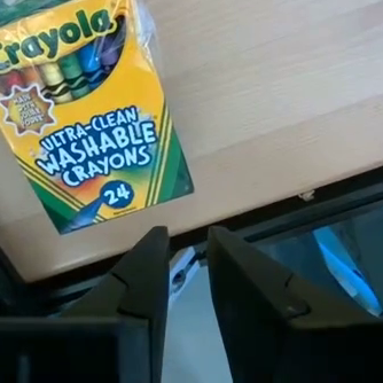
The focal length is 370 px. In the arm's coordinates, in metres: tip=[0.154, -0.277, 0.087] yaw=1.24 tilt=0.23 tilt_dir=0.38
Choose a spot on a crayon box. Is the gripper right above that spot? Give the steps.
Crayon box: at (71, 99)
Where the gripper would land: (148, 150)
Error right in the picture ~ -0.032 m
Error up in the picture ~ 0.025 m
Picture right, in the arm's axes = (cos(yaw), sin(yaw)) = (cos(1.24), sin(1.24)) = (0.325, 0.946)
Picture up, in the arm's axes = (-sin(yaw), cos(yaw)) = (-0.946, 0.325)
Move = error right * picture right + error up * picture up = -0.032 * (0.325, 0.946) + 0.025 * (-0.946, 0.325) = (-0.034, -0.022) m
New position = tip + move = (0.154, -0.277) + (-0.034, -0.022) = (0.120, -0.299) m
Length of the move = sqrt((-0.034)**2 + (-0.022)**2) = 0.040 m
Lined up (within 0.02 m)? 0.040 >= 0.02, so no
